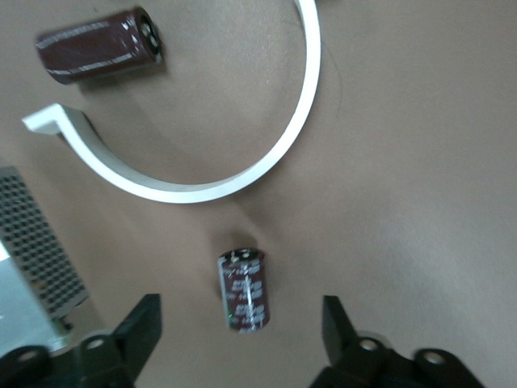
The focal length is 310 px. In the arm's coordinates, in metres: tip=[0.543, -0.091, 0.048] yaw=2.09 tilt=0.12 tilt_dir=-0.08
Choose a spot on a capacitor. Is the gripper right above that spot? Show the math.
Capacitor: pixel (244, 289)
Going straight down, the gripper lands at: (247, 289)
Error right in the picture ≈ -0.001 m
Error up in the picture ≈ 0.000 m
Picture right, in the arm's axes = (cos(yaw), sin(yaw)) = (cos(2.09), sin(2.09)) = (-0.496, 0.868)
Picture up, in the arm's axes = (-sin(yaw), cos(yaw)) = (-0.868, -0.496)
Move = error right * picture right + error up * picture up = -0.001 * (-0.496, 0.868) + 0.000 * (-0.868, -0.496) = (0.000, -0.001) m
Target = tip + move = (0.543, -0.091) + (0.000, -0.001) = (0.543, -0.092) m
Length of the move = sqrt(0.000^2 + (-0.001)^2) = 0.001 m
Lined up (within 0.02 m)? 0.001 < 0.02, so yes
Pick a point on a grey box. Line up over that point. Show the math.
Grey box: pixel (35, 242)
Going straight down, the gripper lands at: (247, 289)
Error right in the picture ≈ -0.144 m
Error up in the picture ≈ 0.026 m
Picture right, in the arm's axes = (cos(yaw), sin(yaw)) = (cos(2.09), sin(2.09)) = (-0.496, 0.868)
Picture up, in the arm's axes = (-sin(yaw), cos(yaw)) = (-0.868, -0.496)
Move = error right * picture right + error up * picture up = -0.144 * (-0.496, 0.868) + 0.026 * (-0.868, -0.496) = (0.049, -0.138) m
Target = tip + move = (0.543, -0.091) + (0.049, -0.138) = (0.592, -0.229) m
Length of the move = sqrt(0.049^2 + (-0.138)^2) = 0.146 m
Lined up before moving (within 0.02 m)? 0.146 >= 0.02, so no
